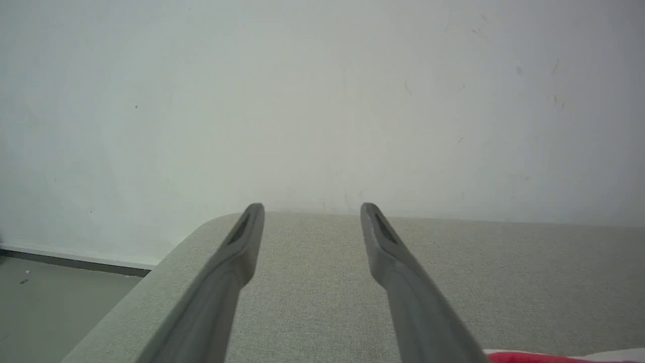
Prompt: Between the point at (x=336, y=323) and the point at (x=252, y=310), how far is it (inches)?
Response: 4.0 inches

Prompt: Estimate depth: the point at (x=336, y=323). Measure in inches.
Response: 10.2 inches

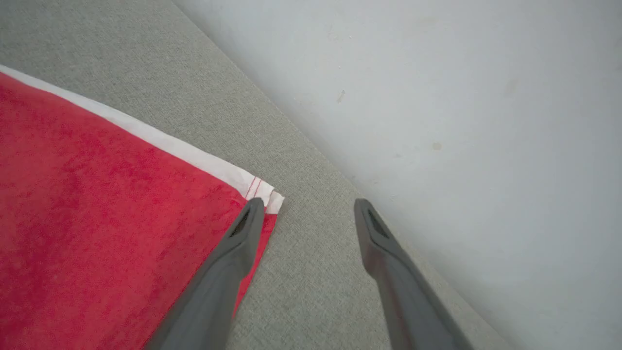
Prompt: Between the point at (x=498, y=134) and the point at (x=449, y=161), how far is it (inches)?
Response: 2.0 inches

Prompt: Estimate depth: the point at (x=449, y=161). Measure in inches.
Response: 9.8 inches

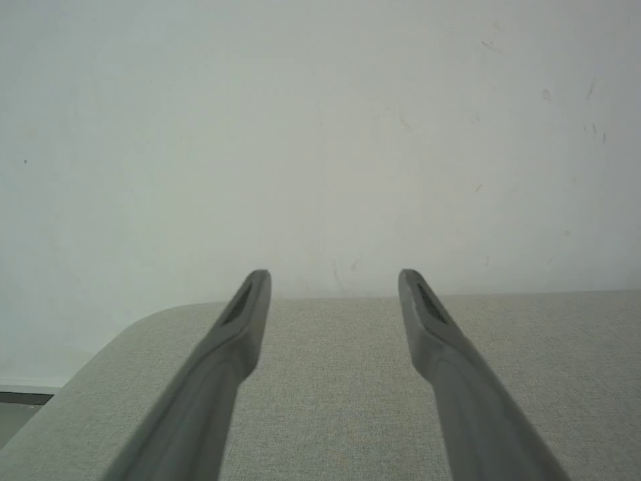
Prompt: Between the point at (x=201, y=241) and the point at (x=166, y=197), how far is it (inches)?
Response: 3.6 inches

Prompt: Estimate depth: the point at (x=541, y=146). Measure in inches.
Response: 17.6 inches

